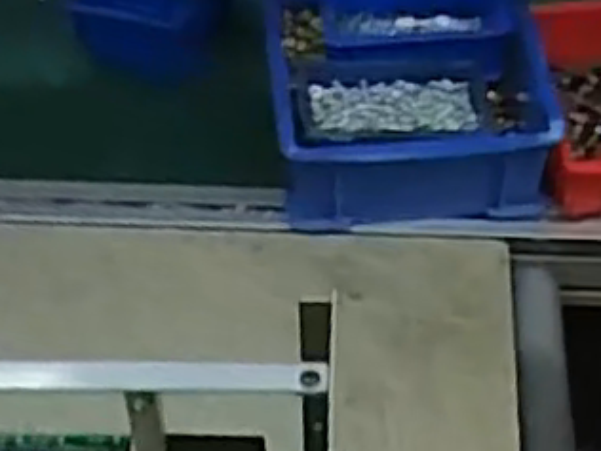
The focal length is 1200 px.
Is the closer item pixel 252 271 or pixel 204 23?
pixel 252 271

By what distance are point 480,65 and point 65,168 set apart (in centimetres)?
35.9

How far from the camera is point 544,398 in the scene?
2.681 ft

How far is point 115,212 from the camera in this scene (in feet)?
3.12

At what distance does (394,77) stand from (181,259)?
233 millimetres

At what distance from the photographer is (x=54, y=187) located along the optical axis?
982 mm

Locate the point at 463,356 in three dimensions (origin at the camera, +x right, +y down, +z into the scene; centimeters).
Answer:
(11.3, 9.1, 82.7)

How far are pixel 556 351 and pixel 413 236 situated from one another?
144 millimetres

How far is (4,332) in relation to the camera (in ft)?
2.96

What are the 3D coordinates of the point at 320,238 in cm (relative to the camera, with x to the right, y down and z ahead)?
(1.5, 1.1, 91.2)

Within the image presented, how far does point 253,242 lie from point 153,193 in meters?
0.12

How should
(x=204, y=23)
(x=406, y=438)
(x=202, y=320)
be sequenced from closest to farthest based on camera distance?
(x=406, y=438) < (x=202, y=320) < (x=204, y=23)

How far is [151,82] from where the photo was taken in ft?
3.46

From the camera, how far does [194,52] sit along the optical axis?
3.510 ft

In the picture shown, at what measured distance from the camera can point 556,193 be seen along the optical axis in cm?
91.6

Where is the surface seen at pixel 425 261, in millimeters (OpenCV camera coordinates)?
(96, 28, 926)

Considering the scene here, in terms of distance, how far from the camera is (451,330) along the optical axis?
843 mm

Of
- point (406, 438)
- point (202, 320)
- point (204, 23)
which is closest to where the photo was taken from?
point (406, 438)

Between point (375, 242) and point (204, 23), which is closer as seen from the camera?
point (375, 242)

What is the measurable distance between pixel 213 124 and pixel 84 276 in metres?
0.25

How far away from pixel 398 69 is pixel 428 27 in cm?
6.4

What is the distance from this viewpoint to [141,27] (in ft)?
3.37
